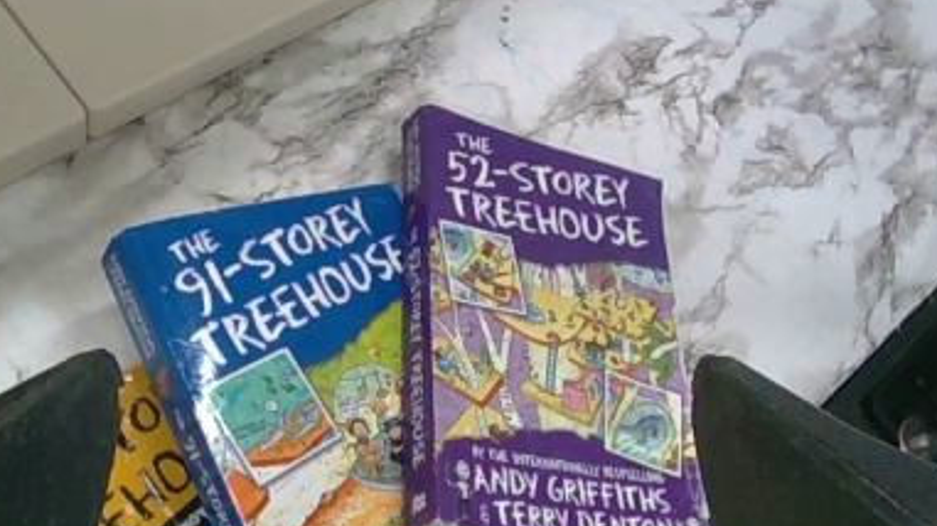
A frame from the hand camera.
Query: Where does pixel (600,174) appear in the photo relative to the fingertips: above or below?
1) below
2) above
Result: 2) above
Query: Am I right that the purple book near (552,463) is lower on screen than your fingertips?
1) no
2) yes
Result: 2) yes
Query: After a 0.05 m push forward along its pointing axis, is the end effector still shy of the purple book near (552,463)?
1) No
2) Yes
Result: 2) Yes
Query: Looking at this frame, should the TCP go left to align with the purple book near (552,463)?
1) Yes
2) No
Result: 2) No
